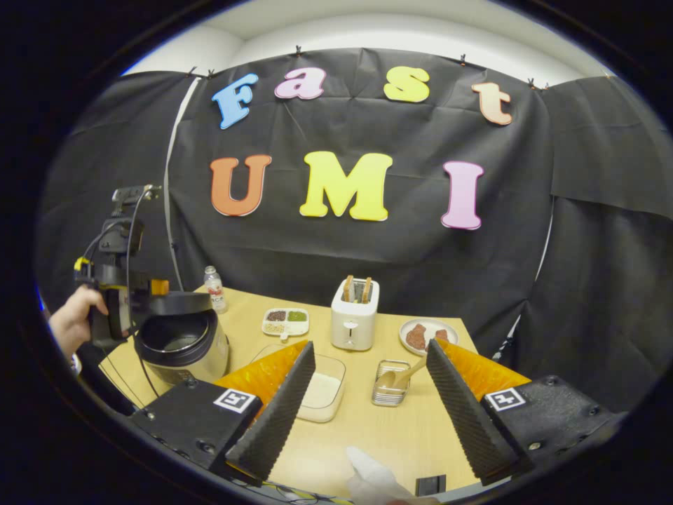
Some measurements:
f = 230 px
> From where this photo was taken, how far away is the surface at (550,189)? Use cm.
Judging by eye, the surface at (550,189) is 61.9 centimetres from the camera.
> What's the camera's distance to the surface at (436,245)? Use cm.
The distance from the camera to the surface at (436,245) is 81.4 centimetres.
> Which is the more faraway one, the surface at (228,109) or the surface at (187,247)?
Between the surface at (228,109) and the surface at (187,247), the greater distance from the camera belongs to the surface at (187,247).
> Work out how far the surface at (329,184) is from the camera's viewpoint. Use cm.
Seen from the camera, the surface at (329,184) lies at a depth of 87.2 centimetres.
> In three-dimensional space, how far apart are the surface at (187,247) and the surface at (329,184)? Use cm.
Taking depth into account, the surface at (187,247) and the surface at (329,184) are 81.9 centimetres apart.
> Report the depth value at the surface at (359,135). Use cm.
The surface at (359,135) lies at roughly 79.5 centimetres from the camera.
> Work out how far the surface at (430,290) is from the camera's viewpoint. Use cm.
From where the picture was taken, the surface at (430,290) is about 87.1 centimetres away.
